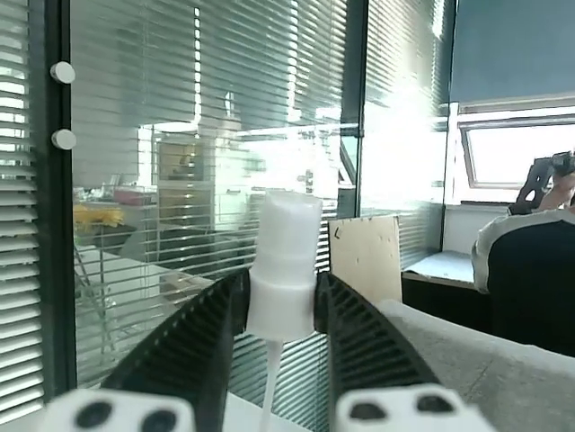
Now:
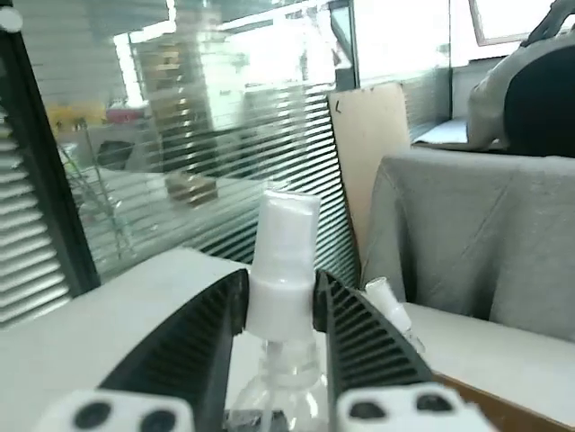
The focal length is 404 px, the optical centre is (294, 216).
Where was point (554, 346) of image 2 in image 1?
out of view
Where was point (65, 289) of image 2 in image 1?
[40, 392]
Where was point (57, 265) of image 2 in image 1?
[39, 366]
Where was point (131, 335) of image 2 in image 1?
out of view
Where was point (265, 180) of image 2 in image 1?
hidden
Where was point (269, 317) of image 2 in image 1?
moved
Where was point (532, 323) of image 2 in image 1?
out of view
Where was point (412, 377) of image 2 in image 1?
on the gripper
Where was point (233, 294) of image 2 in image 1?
on the gripper
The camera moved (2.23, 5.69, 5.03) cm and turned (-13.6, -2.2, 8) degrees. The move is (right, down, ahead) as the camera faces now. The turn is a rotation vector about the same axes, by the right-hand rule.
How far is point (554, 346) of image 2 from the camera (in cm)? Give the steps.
Match in image 1: out of view, so can't triangulate
Depth ≈ 46.7 cm
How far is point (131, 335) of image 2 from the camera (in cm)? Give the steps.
Match in image 1: out of view, so can't triangulate
Depth ≈ 58.2 cm
